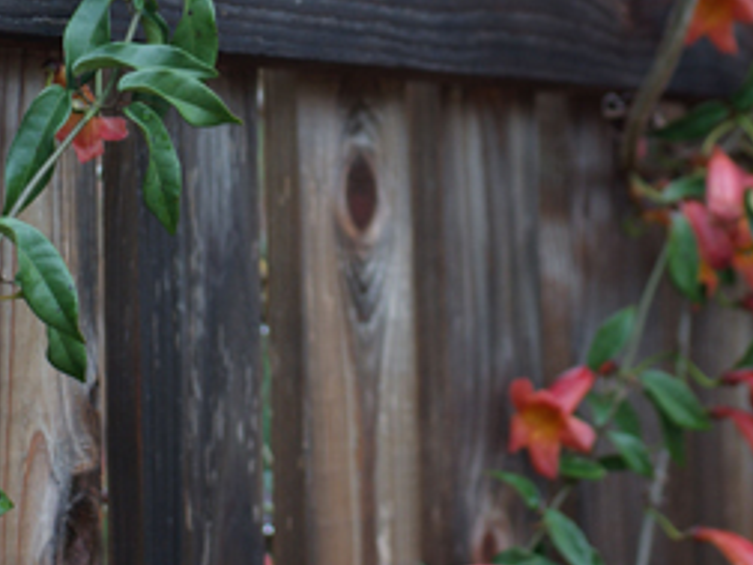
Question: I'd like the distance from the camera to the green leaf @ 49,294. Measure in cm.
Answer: 84.4 cm

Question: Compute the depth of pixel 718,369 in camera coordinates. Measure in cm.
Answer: 130.2 cm

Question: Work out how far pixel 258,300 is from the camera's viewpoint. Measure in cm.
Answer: 106.9 cm

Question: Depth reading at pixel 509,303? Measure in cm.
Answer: 119.5 cm

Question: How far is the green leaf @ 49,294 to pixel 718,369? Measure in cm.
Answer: 56.3 cm

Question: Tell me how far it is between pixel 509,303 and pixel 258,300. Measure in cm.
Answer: 17.8 cm

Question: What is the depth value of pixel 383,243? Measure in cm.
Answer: 113.6 cm

